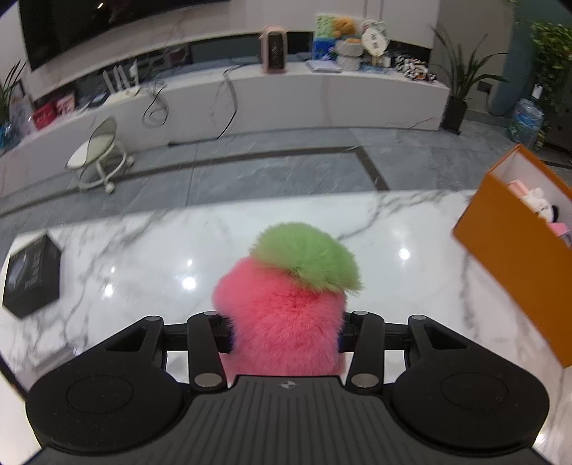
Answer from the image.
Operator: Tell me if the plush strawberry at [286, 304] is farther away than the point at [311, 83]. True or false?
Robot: False.
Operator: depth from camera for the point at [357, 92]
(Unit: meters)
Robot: 1.177m.
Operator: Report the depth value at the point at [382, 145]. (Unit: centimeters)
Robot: 123.1cm.
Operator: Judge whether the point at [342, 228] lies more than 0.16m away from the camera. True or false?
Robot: True.
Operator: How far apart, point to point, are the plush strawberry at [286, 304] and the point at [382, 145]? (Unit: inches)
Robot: 52.0in.
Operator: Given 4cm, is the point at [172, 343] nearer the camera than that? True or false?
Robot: False.
